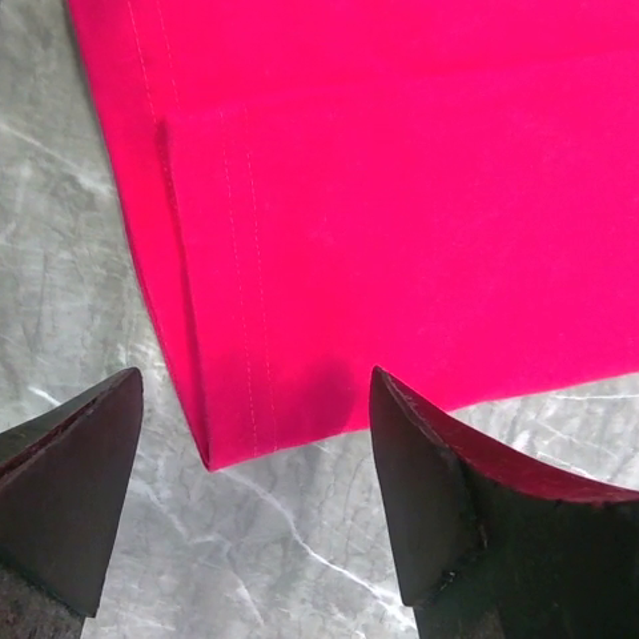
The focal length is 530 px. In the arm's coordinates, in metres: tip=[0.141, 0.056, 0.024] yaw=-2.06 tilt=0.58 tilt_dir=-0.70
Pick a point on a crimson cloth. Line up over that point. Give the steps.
Crimson cloth: pixel (427, 189)
Where the gripper would land: (248, 360)
Gap right in the image ≈ 0.055 m
Gap up in the image ≈ 0.051 m
Image right, in the arm's axes = (cos(yaw), sin(yaw)) = (cos(-2.06), sin(-2.06)) = (-0.470, -0.883)
Image up, in the arm's axes = (-sin(yaw), cos(yaw)) = (0.883, -0.470)
Move = gap right × image right + gap up × image up = 0.055 × (-0.470, -0.883) + 0.051 × (0.883, -0.470) = (0.019, -0.073) m
Goal = tip + move = (0.141, 0.056) + (0.019, -0.073) = (0.160, -0.017) m
Distance to move = √(0.019² + (-0.073)²) = 0.075 m
Lined up before the move (within 0.02 m)? 0.075 ≥ 0.02, so no
